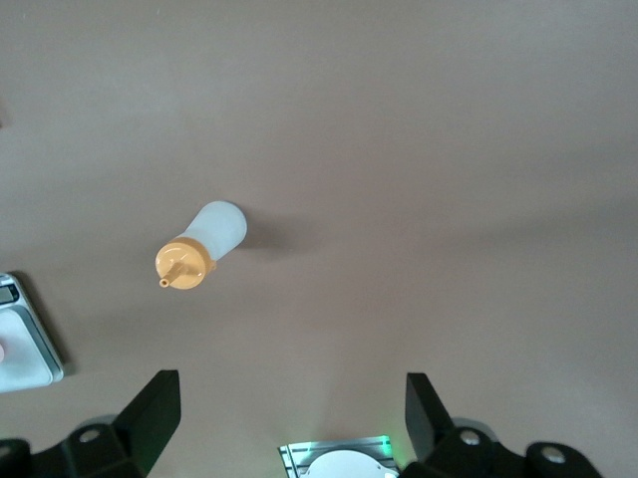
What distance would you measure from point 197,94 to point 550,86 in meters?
0.436

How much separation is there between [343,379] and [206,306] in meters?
0.248

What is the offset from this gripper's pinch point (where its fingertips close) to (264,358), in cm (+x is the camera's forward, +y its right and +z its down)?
(46.0, -8.1, 13.2)

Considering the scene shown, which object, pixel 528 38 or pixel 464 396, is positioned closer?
pixel 528 38

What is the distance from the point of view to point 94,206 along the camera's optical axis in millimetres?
561

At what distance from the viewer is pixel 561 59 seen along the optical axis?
0.447m

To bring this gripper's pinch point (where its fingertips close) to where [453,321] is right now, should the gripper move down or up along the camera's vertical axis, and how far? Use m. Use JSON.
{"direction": "down", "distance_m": 0.060}

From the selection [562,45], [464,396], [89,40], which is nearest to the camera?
[562,45]

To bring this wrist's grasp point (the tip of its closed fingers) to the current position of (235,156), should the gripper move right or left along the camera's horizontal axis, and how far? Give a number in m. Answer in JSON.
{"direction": "left", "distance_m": 0.105}

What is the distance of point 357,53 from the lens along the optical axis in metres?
0.464

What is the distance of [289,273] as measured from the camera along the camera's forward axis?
56.9cm

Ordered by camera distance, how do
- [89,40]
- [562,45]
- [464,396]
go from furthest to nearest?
[464,396] > [89,40] > [562,45]

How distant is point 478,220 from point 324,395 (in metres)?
0.372

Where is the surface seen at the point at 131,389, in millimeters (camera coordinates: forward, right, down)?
(671, -334, 262)

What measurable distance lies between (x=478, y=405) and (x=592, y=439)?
0.639ft

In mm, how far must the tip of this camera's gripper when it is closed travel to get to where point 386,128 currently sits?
395

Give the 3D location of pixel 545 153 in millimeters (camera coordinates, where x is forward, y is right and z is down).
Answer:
(483, 283, -110)

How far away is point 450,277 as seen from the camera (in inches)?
21.61

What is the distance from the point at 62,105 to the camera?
0.516m

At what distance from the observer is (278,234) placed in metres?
0.550

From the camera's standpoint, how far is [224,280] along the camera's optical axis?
1.912 feet

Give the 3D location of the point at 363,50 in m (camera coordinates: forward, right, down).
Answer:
(0.462, 0.050, -0.229)

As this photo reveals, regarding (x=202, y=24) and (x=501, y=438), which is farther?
(x=501, y=438)

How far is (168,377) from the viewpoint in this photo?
0.141 meters

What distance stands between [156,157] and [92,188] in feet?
0.368

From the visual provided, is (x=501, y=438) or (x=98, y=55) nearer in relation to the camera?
(x=98, y=55)

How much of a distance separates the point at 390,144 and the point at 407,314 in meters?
0.249
